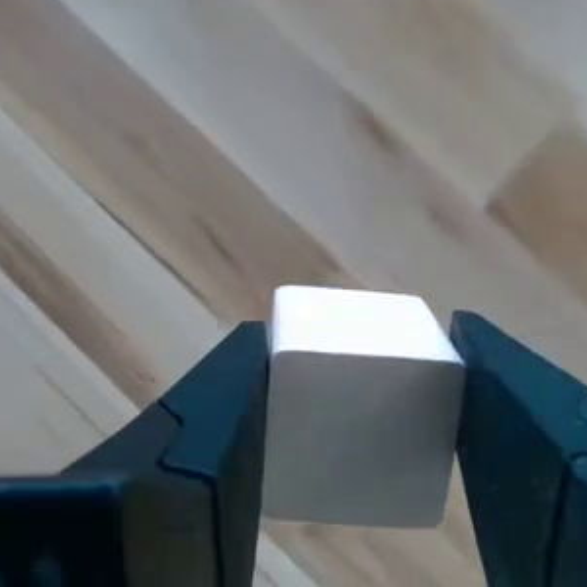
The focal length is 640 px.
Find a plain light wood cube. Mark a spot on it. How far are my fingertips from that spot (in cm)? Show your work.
Where the fingertips would meet: pixel (353, 346), depth ~ 10.9 cm
Plain light wood cube: pixel (361, 396), depth ~ 9.5 cm
Ahead = object depth - fingertip depth = 9.5 - 10.9 = -1.4 cm
Right of the fingertips ~ 0.0 cm
Down from the fingertips ~ 0.5 cm
Straight-line distance = sqrt(ahead**2 + right**2 + down**2) = sqrt((-1.4)**2 + 0.0**2 + 0.5**2) = 1.5 cm
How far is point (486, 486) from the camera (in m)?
0.077
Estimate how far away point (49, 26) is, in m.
0.228
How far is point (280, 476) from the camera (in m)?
0.098
